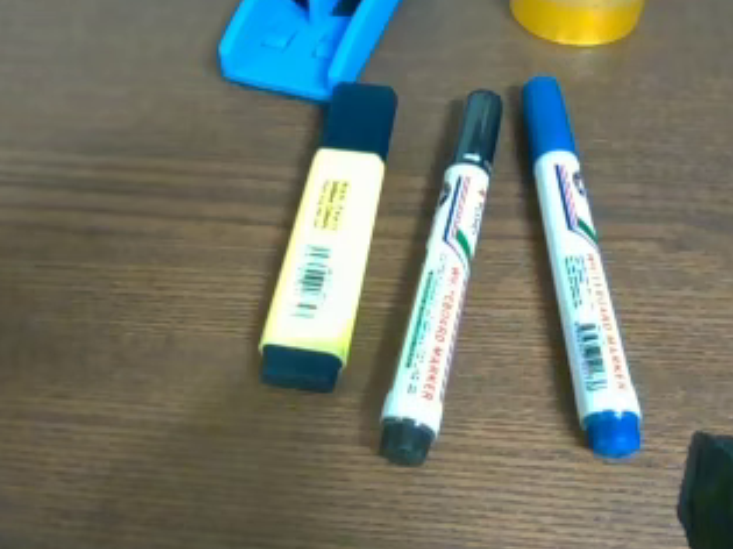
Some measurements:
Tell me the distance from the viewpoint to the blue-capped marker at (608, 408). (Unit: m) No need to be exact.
0.20
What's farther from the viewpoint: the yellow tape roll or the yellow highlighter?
yellow tape roll
